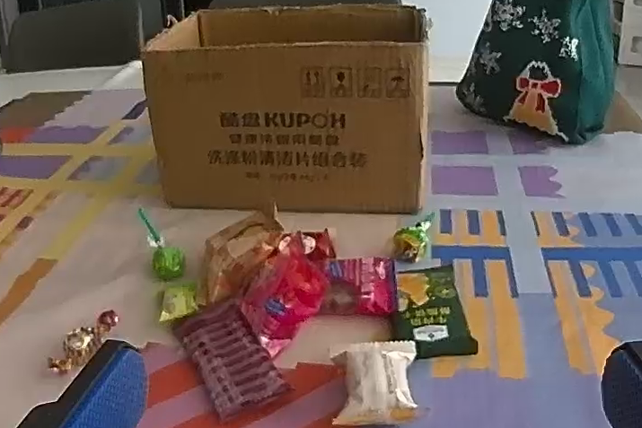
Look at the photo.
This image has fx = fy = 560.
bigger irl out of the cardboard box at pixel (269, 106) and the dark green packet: the cardboard box
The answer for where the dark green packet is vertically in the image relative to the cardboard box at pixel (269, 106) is down.
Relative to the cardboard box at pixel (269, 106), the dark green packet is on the right in the image.
